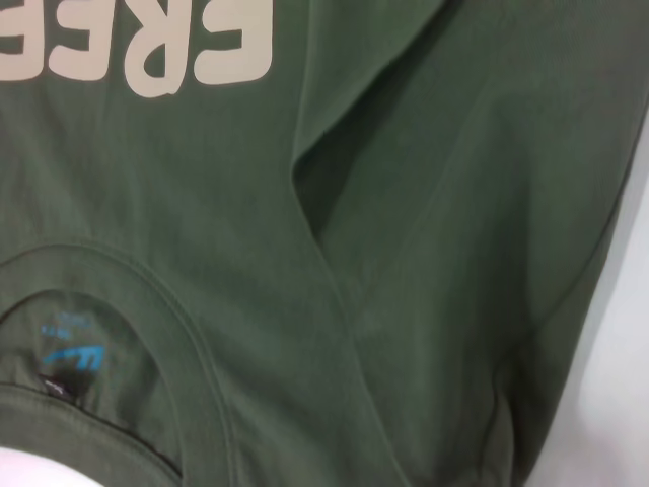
> Depth check: which is nearer the camera, pixel <462, 198> or pixel <295, 338>? Use a full sentence.
Looking at pixel <462, 198> and pixel <295, 338>, what sits nearer the lens is pixel <462, 198>.
> what is distance of pixel <388, 204> to the camera
Use a full sentence.
Seen from the camera, pixel <388, 204> lies at a depth of 21.0 centimetres.
> Range to pixel <162, 402>? Use a full sentence.
The camera's distance to pixel <162, 402> comes out to 25.1 centimetres.
> Which lies at a shorter distance from the camera: pixel <100, 459> or pixel <463, 24>? Use a full sentence.
Checking pixel <100, 459> against pixel <463, 24>, the one with less depth is pixel <463, 24>.
> Guess how far pixel <344, 367> is from the lens. Use a full sentence.
Seen from the camera, pixel <344, 367> lies at a depth of 21.8 centimetres.
> Pixel <295, 338> from pixel <388, 204>, distance? Use a full sentence.
Taking depth into account, pixel <295, 338> and pixel <388, 204> are 6.0 centimetres apart.
